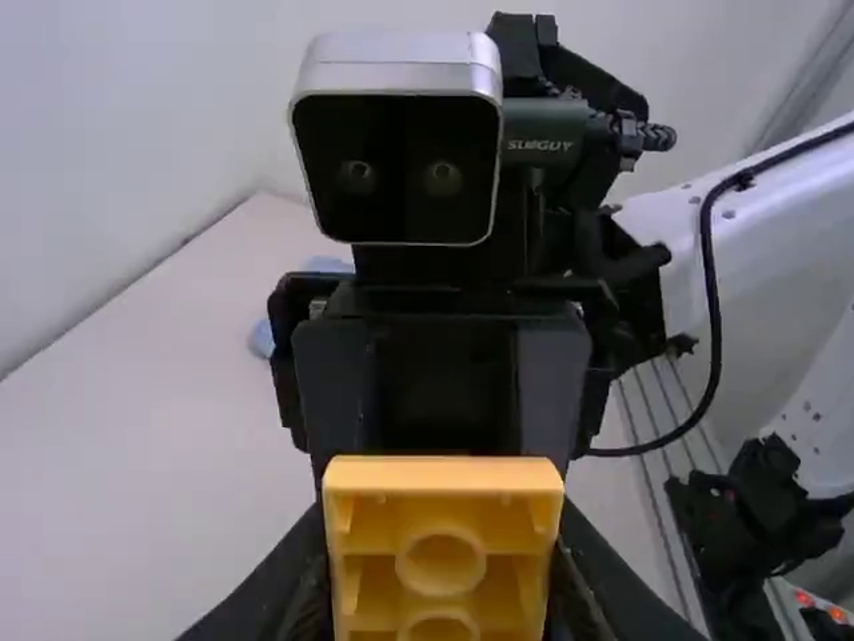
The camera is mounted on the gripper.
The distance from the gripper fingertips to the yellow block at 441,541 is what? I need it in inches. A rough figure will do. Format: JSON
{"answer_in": 1}
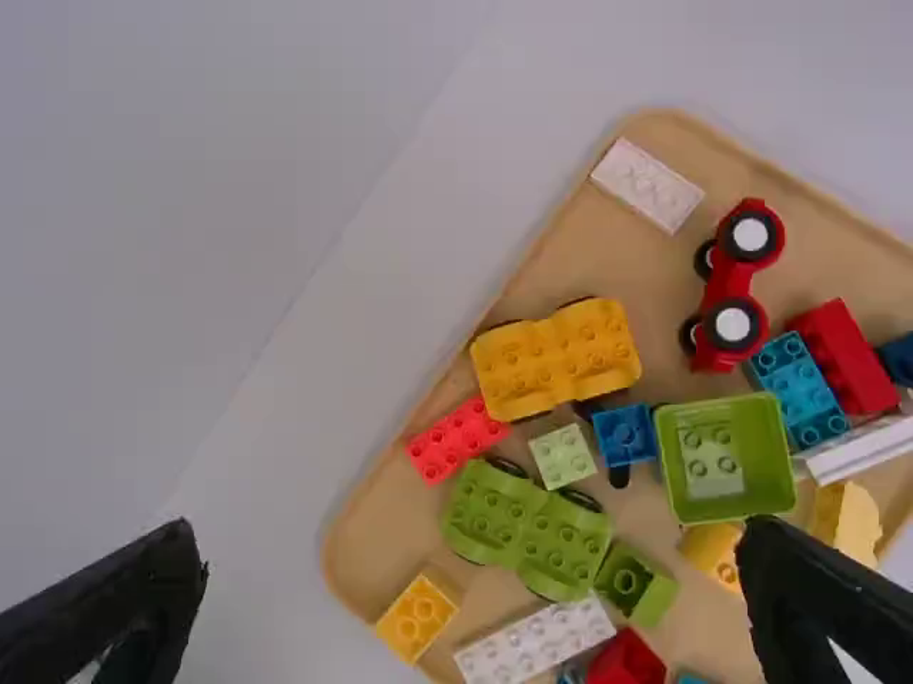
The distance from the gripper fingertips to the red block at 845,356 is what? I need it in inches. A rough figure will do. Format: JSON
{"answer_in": 12}
